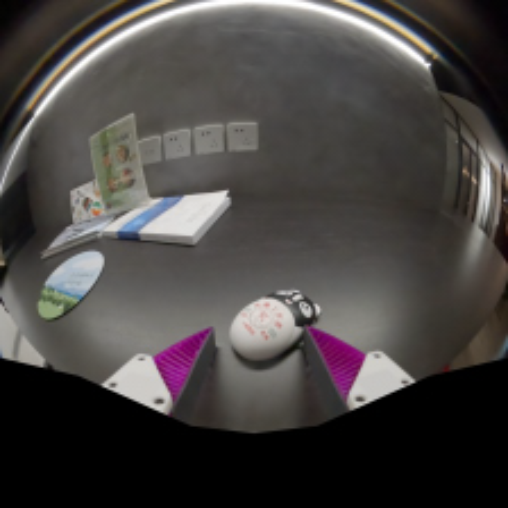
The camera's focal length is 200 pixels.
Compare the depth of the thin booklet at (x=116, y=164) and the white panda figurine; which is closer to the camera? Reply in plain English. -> The white panda figurine is the nearer one.
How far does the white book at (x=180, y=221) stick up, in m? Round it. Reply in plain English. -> Its top is 0.04 m up.
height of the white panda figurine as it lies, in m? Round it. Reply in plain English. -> Its top is 0.05 m up.
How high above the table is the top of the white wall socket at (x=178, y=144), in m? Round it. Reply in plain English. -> Its top is 0.23 m up.
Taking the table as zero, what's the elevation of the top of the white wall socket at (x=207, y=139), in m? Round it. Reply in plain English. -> Its top is 0.23 m up.
